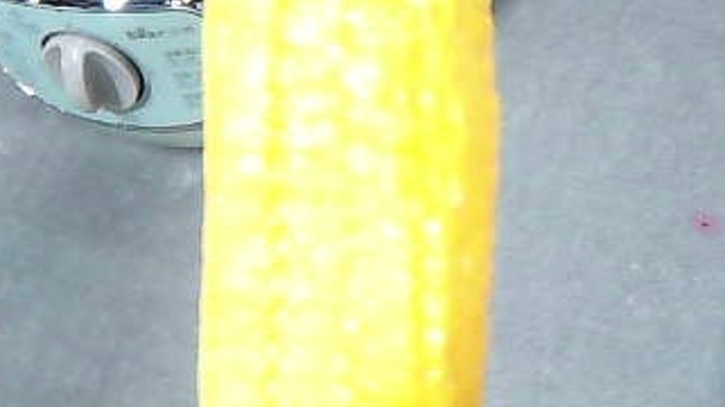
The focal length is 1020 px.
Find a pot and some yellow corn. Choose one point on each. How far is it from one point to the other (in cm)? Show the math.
Pot: pixel (132, 44), depth ≈ 37.4 cm
Yellow corn: pixel (344, 245), depth ≈ 11.6 cm
Offset in the image plane ≈ 12.4 cm
Depth offset = 37.4 - 11.6 = 25.8 cm
Total distance = √(offset in the image plane² + depth offset²) = √(12.4² + 25.8²) = 28.6 cm
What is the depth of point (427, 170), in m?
0.11
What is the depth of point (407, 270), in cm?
11.5
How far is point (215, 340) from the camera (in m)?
0.12
